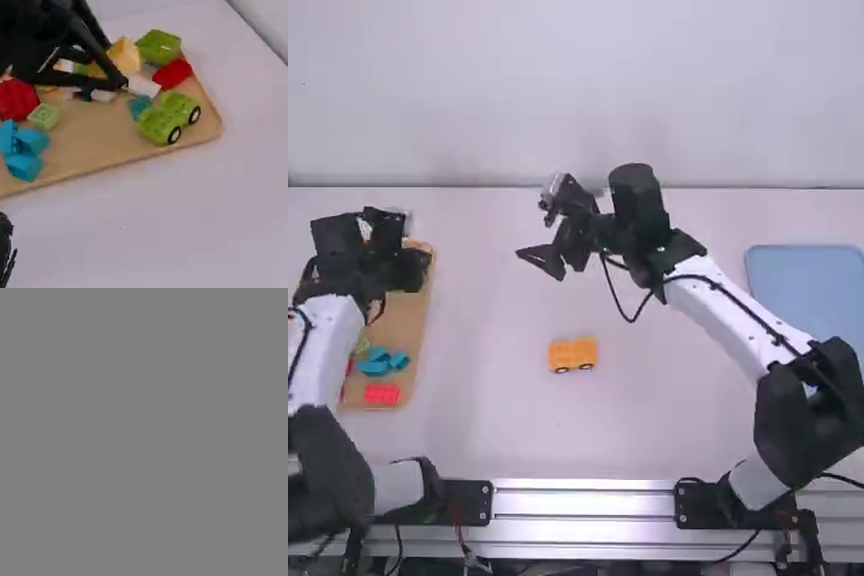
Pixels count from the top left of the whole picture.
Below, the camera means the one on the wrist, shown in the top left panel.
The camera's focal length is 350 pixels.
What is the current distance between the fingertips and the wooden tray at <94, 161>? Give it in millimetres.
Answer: approx. 400 millimetres
